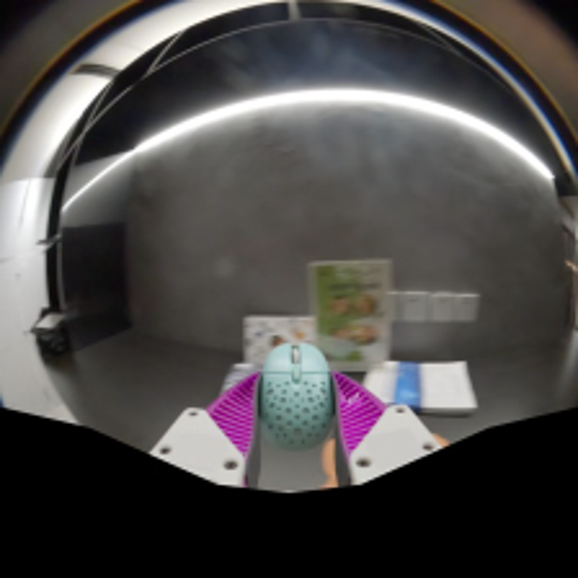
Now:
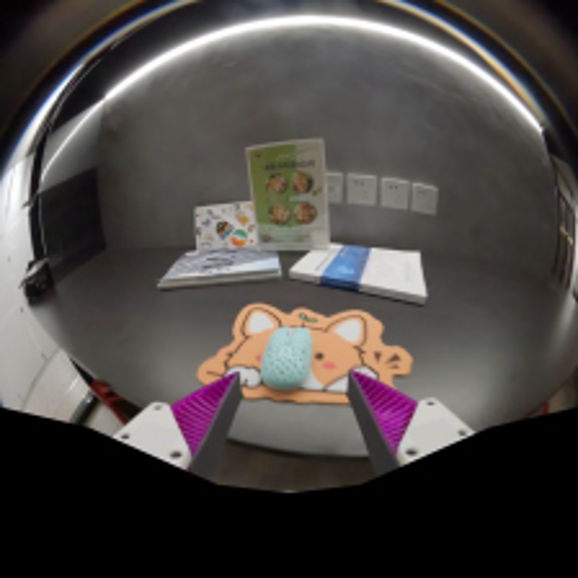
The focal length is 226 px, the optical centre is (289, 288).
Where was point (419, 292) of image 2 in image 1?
[469, 405]
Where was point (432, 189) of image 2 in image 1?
[474, 297]
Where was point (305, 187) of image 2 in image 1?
[369, 309]
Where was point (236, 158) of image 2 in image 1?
[293, 269]
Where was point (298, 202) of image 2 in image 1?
[360, 325]
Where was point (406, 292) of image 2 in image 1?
[460, 408]
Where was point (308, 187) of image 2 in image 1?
[371, 309]
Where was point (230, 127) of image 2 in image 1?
[287, 232]
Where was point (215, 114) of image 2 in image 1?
[270, 213]
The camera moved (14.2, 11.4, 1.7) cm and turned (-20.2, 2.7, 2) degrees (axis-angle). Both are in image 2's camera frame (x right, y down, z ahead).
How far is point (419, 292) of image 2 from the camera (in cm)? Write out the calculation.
Match in image 1: (469, 405)
Lens distortion: too large to triangulate
Depth by eye ≈ 39.7 cm
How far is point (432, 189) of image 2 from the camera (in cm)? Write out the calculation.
Match in image 1: (474, 297)
Lens distortion: too large to triangulate
Depth by eye ≈ 54.1 cm
